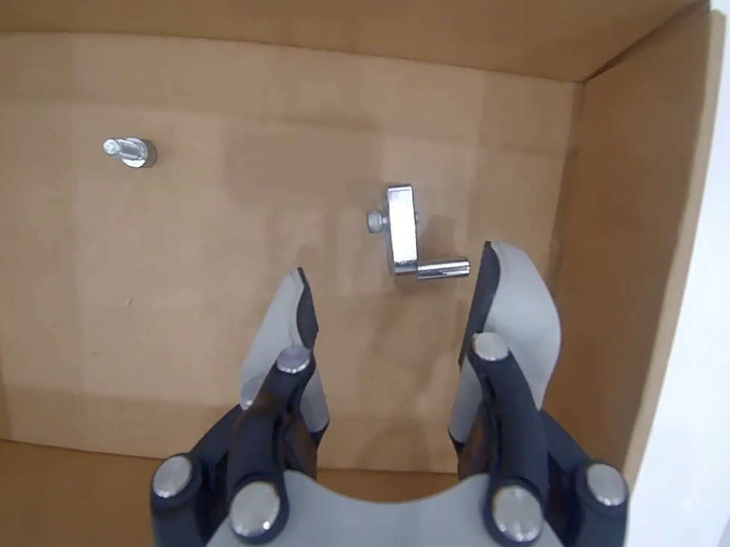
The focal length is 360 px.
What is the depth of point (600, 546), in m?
0.059
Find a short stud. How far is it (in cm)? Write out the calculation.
Pixel: (129, 152)
Opposite edges: (103, 145), (156, 157)
Size in pixels = √((156 − 103)² + (157 − 145)²) = 54 px
Physical size ≈ 2.0 cm
Distance = focal length × physical size ÷ size in pixels = 360 × 2.0 ÷ 54 = 13.3 cm
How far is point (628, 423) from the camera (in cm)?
11.9
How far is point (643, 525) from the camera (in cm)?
21.0
